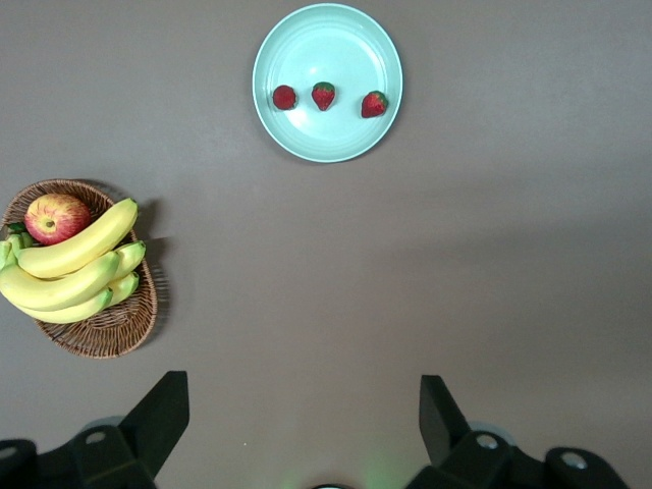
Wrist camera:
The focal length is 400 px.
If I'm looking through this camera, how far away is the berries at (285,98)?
~520 millimetres
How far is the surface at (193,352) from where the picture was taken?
~638 millimetres
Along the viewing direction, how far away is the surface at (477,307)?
~605 millimetres
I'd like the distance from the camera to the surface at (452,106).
~543 millimetres
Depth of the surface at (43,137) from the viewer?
~567 millimetres
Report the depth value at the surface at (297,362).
~636 millimetres
